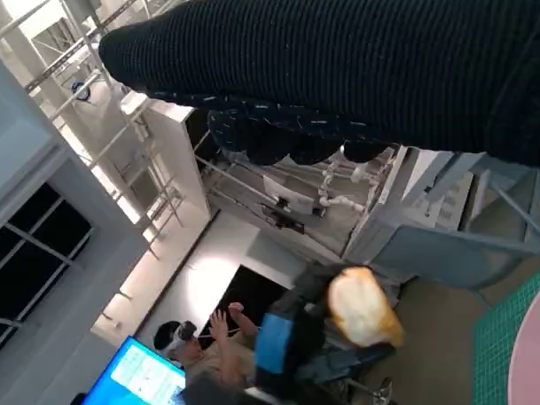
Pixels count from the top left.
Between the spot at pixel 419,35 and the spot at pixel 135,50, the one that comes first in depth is the spot at pixel 419,35.
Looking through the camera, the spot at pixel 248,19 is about 0.079 meters away.
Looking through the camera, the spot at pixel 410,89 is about 0.072 meters away.
